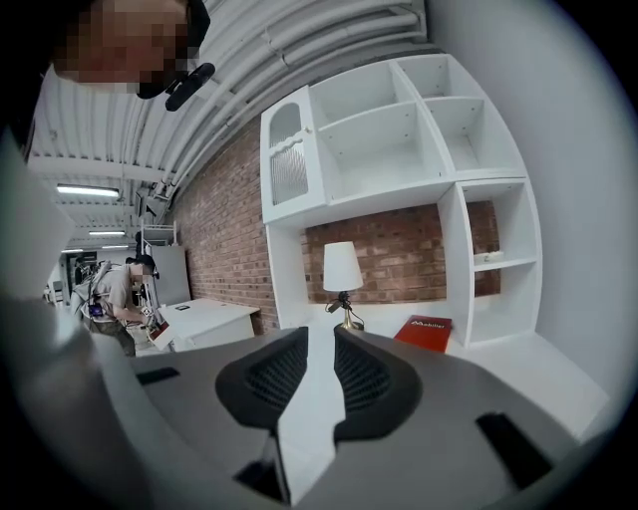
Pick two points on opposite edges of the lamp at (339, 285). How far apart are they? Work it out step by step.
Real size ≈ 14.1 cm
Endpoints: (324, 285), (362, 285)
Size in pixels = 362 - 324 = 38 px
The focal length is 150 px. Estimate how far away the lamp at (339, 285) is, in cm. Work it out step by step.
Depth = focal length × real size / size in pixels = 150 × 14.1 / 38 = 55.7 cm
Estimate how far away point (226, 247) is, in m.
1.322
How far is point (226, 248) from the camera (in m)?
1.322
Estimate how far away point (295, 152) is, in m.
0.540
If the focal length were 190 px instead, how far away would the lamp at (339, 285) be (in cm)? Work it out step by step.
Depth = focal length × real size / size in pixels = 190 × 14.1 / 38 = 70.5 cm
